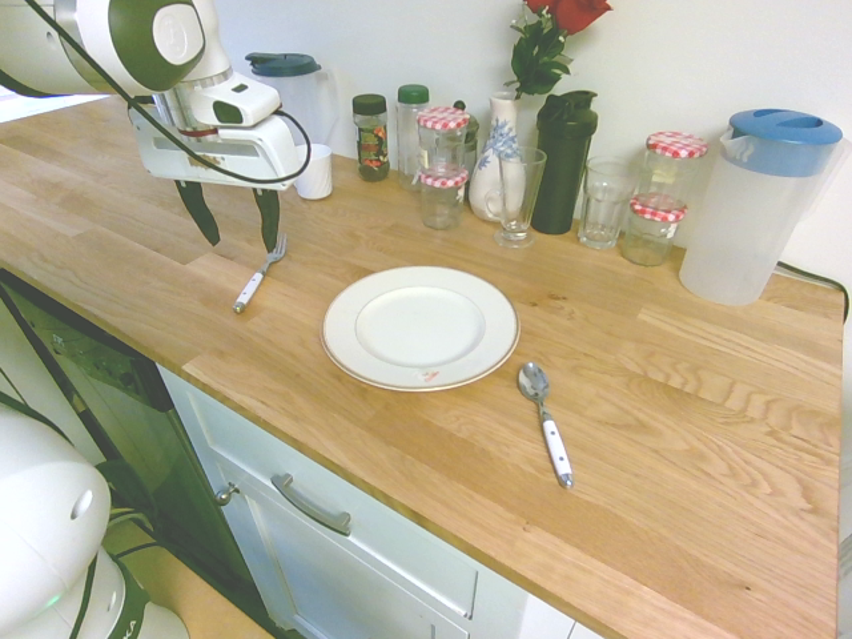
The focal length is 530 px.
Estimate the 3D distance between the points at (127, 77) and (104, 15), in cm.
4.7
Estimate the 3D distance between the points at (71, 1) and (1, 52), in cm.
7.8
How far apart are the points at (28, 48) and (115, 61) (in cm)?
7.3
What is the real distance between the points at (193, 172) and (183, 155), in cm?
2.2
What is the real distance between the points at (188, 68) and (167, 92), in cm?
8.4
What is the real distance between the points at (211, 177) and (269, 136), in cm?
11.0
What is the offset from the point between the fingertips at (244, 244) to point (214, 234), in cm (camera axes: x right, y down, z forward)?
-3.9, -1.3, 0.1
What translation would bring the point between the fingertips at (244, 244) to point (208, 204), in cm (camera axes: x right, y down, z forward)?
-3.9, -4.9, -2.0
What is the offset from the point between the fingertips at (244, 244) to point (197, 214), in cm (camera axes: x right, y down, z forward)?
-5.2, -3.4, -2.3
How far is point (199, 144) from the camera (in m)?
0.600
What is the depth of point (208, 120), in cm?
55.0
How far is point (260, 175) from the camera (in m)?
0.597
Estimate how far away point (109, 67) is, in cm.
43.6
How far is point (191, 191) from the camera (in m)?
0.653
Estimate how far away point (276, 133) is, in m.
0.569
